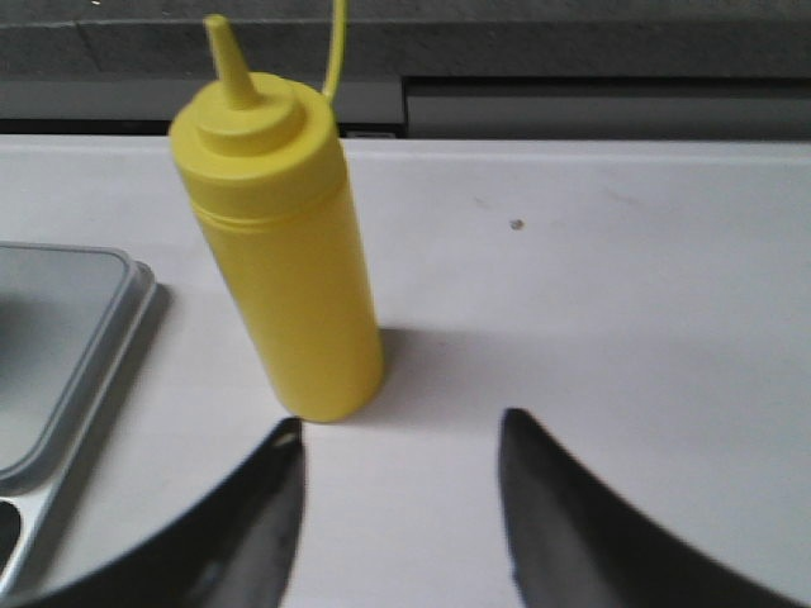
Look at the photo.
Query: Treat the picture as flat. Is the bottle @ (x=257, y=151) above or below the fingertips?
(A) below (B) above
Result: B
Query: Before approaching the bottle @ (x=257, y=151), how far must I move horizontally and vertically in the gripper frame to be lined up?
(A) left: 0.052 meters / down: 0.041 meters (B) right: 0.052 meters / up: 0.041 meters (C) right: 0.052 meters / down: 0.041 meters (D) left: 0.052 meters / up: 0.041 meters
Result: D
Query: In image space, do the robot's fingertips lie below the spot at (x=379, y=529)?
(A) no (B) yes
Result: A
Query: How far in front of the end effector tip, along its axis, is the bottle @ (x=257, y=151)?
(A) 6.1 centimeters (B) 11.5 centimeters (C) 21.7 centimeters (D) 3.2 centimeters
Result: B
